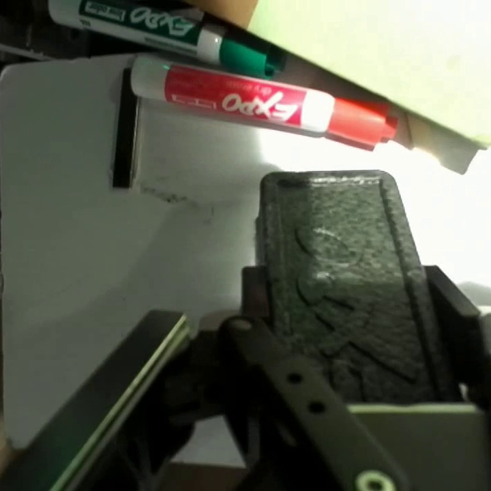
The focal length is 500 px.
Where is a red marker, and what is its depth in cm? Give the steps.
Location: (286, 104)
Opposite edges: (132, 73), (396, 130)
Size in the image = sqrt((396 - 132)^2 + (130 - 73)^2) = 270 px
Actual size: about 12.7 cm
Distance = focal length * actual size / size in the image = 500 * 12.7 / 270 = 23.5 cm
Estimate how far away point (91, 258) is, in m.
0.258
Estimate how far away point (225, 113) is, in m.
0.235
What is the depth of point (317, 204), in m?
0.169
